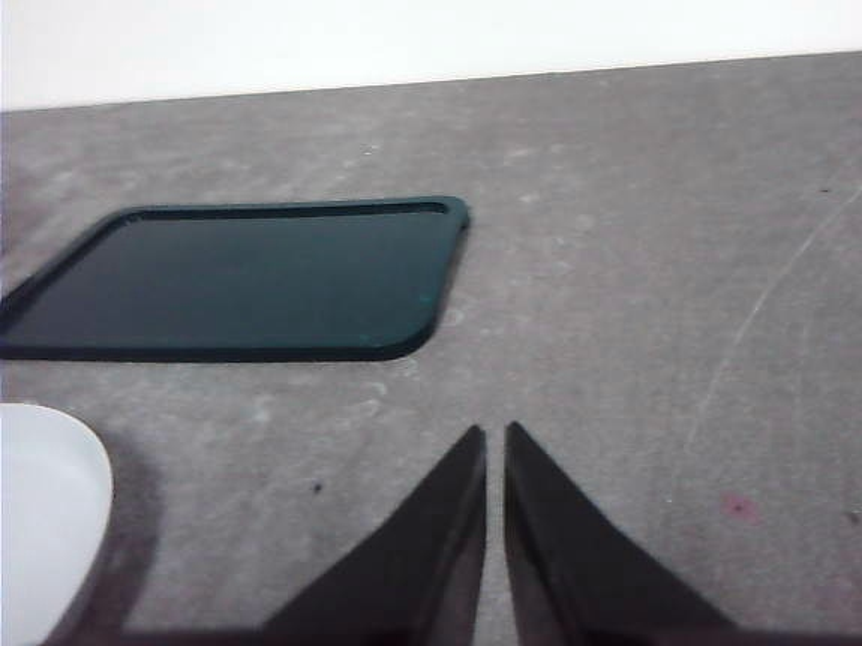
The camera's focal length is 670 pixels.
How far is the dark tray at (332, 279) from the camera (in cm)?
41.3
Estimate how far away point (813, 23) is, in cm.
63.7
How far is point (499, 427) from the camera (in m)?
0.285
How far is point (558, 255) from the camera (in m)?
0.395
